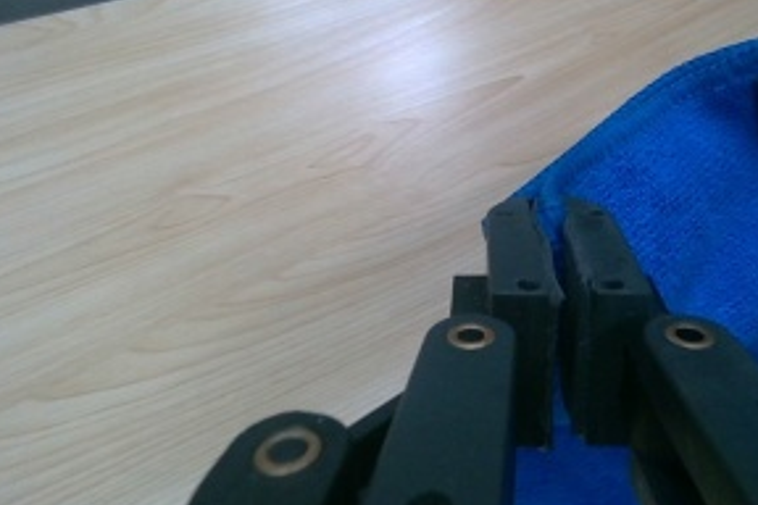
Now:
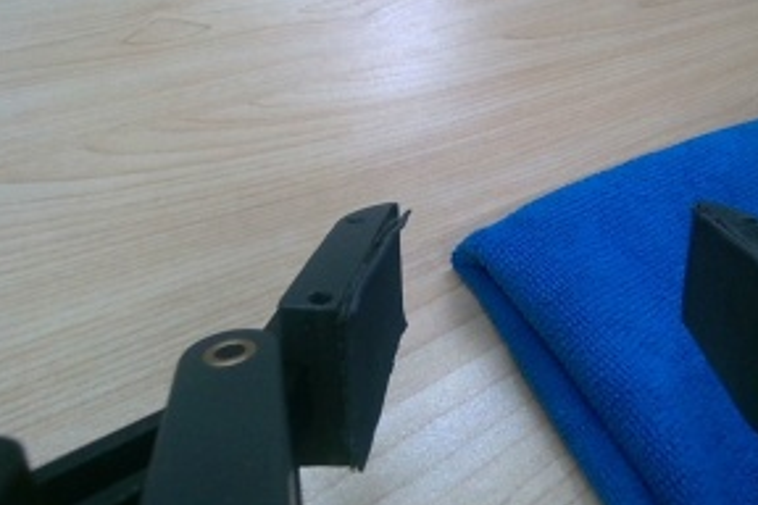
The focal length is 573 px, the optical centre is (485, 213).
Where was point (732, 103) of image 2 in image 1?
hidden
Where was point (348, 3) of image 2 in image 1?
[353, 151]
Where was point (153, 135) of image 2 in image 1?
[190, 326]
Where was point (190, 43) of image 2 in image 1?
[214, 219]
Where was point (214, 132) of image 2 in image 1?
[244, 315]
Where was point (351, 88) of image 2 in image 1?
[364, 246]
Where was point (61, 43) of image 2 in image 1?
[100, 238]
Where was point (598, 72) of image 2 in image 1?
hidden
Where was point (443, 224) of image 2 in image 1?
hidden
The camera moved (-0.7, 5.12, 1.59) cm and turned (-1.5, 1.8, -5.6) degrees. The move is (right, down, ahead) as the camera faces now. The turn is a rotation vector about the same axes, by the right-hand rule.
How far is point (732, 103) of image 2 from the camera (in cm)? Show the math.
In image 1: hidden, so can't triangulate
Depth by eye ≈ 26.4 cm
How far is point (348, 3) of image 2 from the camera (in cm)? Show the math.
In image 1: (353, 151)
Lens distortion: small
Without the rotation = (353, 151) rotated by (1.5, -1.8, 5.6) degrees = (341, 122)
Parallax in y = 122 - 3 = 119 px
Pixels from centre = 122 - 213 = -91 px
Depth = (focal length · move down - pixels from centre · move ahead) / parallax = (573 · 5.12 - (-91) · 1.59) / 119 = (2933.76 - (-144.69)) / 119 = 3078.45 / 119 = 25.9 cm
